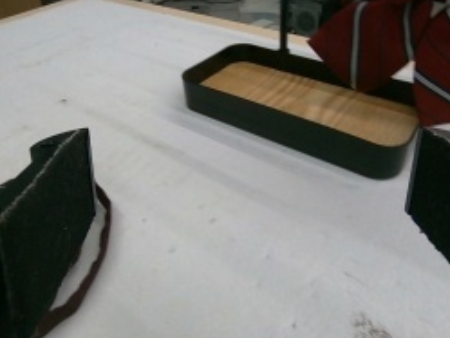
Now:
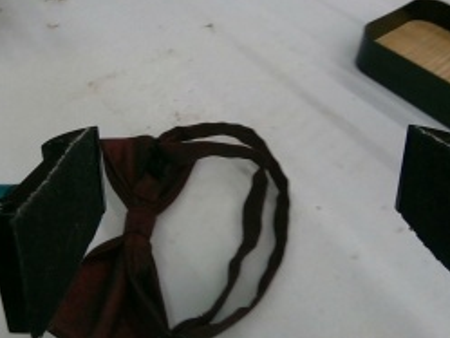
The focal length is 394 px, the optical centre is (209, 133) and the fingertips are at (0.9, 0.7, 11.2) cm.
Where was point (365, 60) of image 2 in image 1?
[191, 99]
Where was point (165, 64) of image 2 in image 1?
[18, 138]
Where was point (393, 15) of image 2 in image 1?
[209, 61]
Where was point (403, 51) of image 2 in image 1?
[222, 86]
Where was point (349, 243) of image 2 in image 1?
[168, 241]
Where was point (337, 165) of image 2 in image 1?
[162, 184]
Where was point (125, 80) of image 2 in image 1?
out of view
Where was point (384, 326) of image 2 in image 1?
[192, 298]
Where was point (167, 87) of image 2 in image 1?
[18, 156]
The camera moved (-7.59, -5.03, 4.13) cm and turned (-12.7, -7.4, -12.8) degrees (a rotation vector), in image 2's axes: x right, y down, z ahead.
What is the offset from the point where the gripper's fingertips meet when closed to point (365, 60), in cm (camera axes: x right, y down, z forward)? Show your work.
In image 1: (191, 99)
Lens distortion: small
Corrected for the turn = (191, 99) rotated by (12.7, 7.4, 12.8) degrees = (261, 11)
Disparity in x = 261 − 365 = -104 px
Pixels from centre = 261 − 209 = 52 px
Depth = (focal length × move right − pixels from centre × move ahead) ÷ disparity = (394 × (-7.59) − 52 × 4.13) ÷ (-104) = (-2990.46 − 214.76) ÷ (-104) = -3205.22 ÷ (-104) = 30.8 cm
Right of the camera = (x − centre x) × depth ÷ focal length = (365 − 209) × 30.8 ÷ 394 = 12.2 cm
Down from the camera = (y − centre y) × depth ÷ focal length = (60 − 133) × 30.8 ÷ 394 = -5.7 cm
Offset = (right, down, depth) − fingertips = (12.2, -5.7, 30.8) − (0.9, 0.7, 11.2) = (11.3, -6.4, 19.6) cm
Between the fingers? no
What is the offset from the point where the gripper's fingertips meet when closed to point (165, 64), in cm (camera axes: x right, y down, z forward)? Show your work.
In image 1: (18, 138)
Lens distortion: small
Corrected for the turn = (18, 138) rotated by (12.7, 7.4, 12.8) degrees = (85, 16)
Disparity in x = 85 − 165 = -80 px
Pixels from centre = 85 − 209 = -124 px
Depth = (focal length × move right − pixels from centre × move ahead) ÷ disparity = (394 × (-7.59) − (-124) × 4.13) ÷ (-80) = (-2990.46 − (-512.12)) ÷ (-80) = -2478.34 ÷ (-80) = 31.0 cm
Right of the camera = (x − centre x) × depth ÷ focal length = (165 − 209) × 31.0 ÷ 394 = -3.5 cm
Down from the camera = (y − centre y) × depth ÷ focal length = (64 − 133) × 31.0 ÷ 394 = -5.4 cm
Offset = (right, down, depth) − fingertips = (-3.5, -5.4, 31.0) − (0.9, 0.7, 11.2) = (-4.4, -6.1, 19.8) cm
Between the fingers? no
